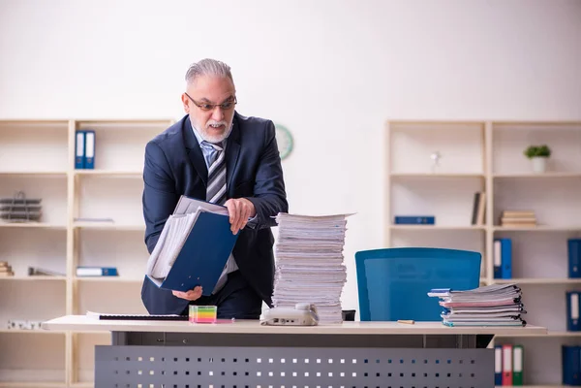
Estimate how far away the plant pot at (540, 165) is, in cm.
587.7
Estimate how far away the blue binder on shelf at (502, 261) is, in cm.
577.0
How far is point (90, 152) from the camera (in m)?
5.836
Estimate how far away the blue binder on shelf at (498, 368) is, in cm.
572.7
